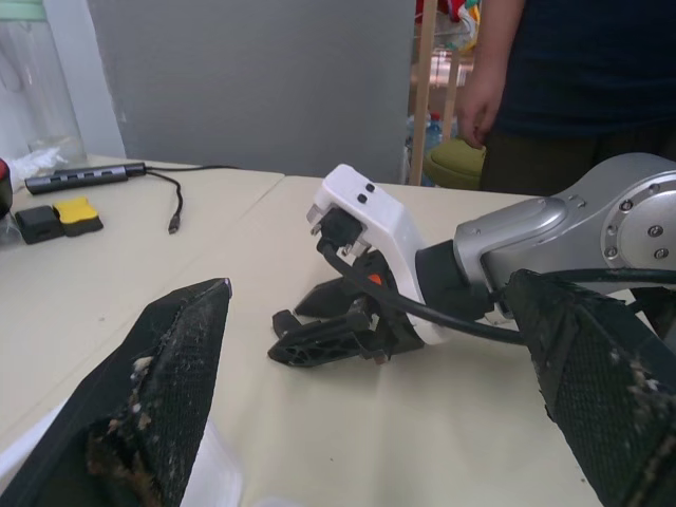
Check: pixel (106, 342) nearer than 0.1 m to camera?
nope
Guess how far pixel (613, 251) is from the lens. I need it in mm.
Roughly 187 mm from the viewpoint.
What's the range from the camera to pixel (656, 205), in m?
0.175 m.
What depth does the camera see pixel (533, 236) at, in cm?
That's 19.8 cm.
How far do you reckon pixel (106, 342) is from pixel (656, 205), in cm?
Somewhere around 33.0 cm.
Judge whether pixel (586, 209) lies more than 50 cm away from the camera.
nope
